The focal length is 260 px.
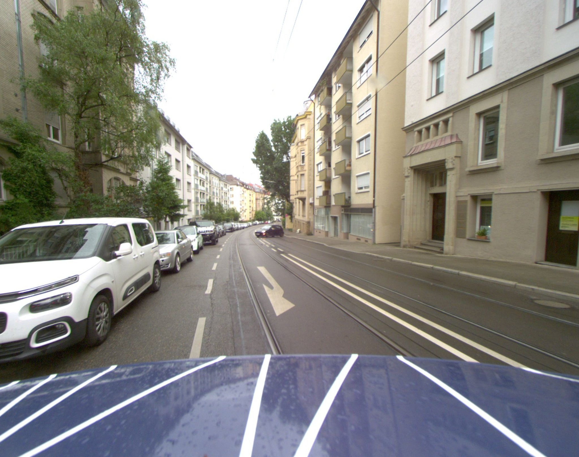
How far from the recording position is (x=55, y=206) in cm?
1236

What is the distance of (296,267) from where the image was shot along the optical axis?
9.57 meters

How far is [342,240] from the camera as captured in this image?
22310 millimetres

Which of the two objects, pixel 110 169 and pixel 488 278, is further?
pixel 110 169

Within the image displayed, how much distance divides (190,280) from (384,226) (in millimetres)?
13855

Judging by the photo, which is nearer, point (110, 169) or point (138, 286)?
point (138, 286)

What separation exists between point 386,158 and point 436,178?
171 inches

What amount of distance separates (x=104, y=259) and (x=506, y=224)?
11767mm

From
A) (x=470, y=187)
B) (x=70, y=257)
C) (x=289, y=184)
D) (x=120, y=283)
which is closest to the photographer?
(x=120, y=283)

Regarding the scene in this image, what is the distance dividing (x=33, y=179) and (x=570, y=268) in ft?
59.5

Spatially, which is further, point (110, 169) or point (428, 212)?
point (110, 169)

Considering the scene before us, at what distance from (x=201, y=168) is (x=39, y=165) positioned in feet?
166

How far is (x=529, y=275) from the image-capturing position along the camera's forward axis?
7752mm

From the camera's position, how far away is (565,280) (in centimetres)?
731

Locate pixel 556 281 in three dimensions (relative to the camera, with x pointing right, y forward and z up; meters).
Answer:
(6.68, 7.10, -1.34)

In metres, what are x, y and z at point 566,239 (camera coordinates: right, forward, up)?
(8.09, 8.29, -0.32)

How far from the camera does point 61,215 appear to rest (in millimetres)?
12996

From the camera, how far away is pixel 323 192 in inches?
1116

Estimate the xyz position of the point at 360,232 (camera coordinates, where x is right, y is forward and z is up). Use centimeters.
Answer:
(529, 2016, -28)

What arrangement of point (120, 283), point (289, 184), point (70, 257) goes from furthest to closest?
1. point (289, 184)
2. point (70, 257)
3. point (120, 283)

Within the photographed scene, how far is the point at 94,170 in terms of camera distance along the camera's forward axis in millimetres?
14753

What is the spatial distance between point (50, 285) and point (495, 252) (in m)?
12.3

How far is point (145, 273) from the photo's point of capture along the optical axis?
17.3 ft
